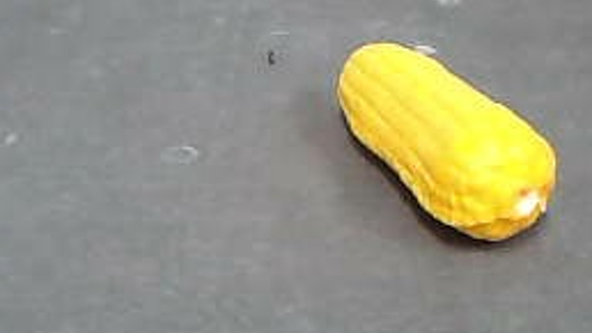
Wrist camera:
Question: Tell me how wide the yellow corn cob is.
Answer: Close to 49 mm.

